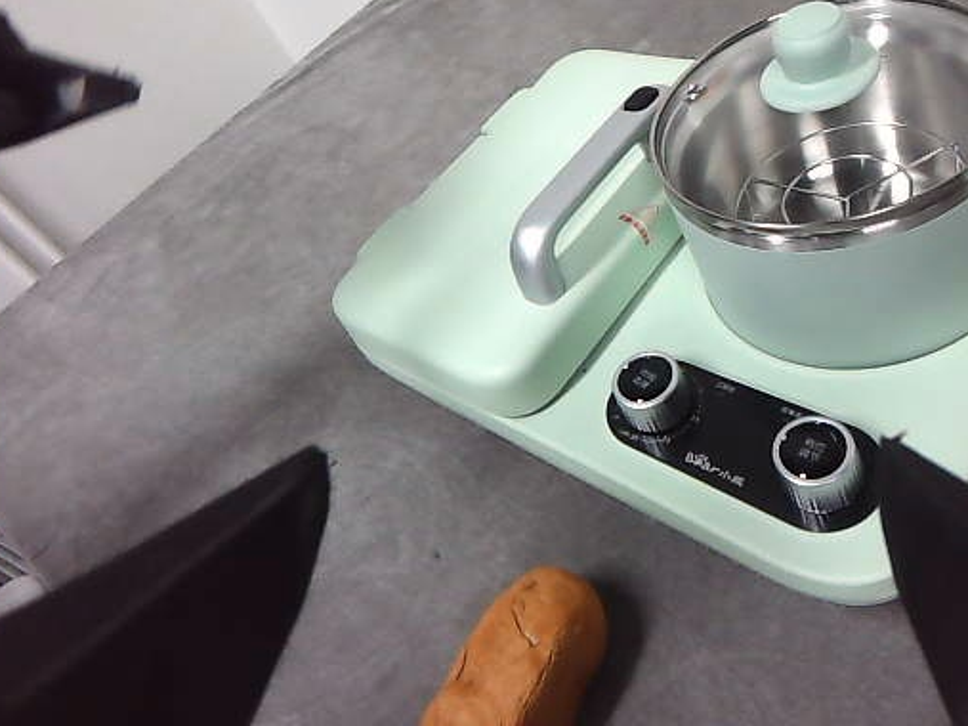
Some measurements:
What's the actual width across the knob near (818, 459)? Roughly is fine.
3 cm
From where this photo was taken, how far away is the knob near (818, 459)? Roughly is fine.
34 cm
